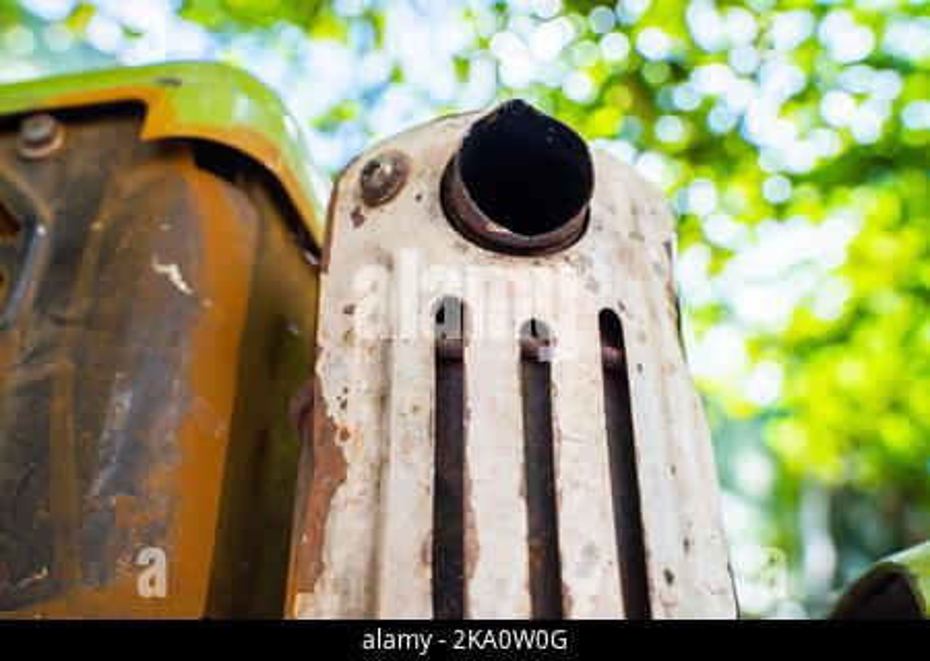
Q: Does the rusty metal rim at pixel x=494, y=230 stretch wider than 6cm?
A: No.
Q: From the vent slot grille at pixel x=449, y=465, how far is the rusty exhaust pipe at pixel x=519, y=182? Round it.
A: 11cm.
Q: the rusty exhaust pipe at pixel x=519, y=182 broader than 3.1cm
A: Yes.
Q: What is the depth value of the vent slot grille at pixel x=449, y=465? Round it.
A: 42cm.
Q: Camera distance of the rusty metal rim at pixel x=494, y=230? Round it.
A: 45cm.
